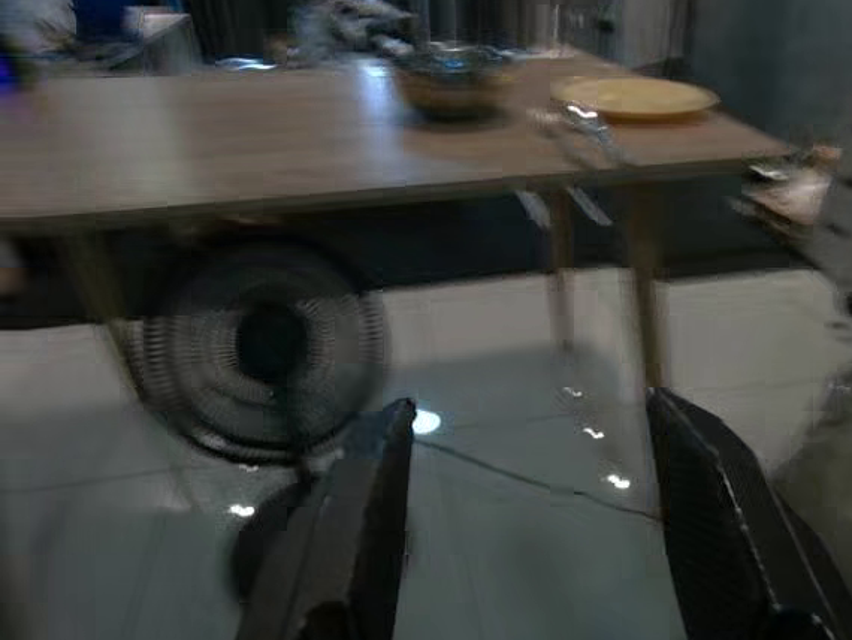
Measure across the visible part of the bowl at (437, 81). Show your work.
Real span ≈ 13.9 cm
Edge pixels: (398, 81), (505, 81)
Span in the image = 505 − 398 = 107 px
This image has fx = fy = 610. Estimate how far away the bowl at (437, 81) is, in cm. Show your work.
Depth = focal length × real span / span in the image = 610 × 13.9 / 107 = 79.2 cm
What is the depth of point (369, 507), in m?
0.08
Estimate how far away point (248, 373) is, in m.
0.83
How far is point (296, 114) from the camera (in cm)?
88.4
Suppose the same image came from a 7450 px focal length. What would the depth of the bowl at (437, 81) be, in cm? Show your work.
Depth = focal length × real span / span in the image = 7450 × 13.9 / 107 = 967.8 cm
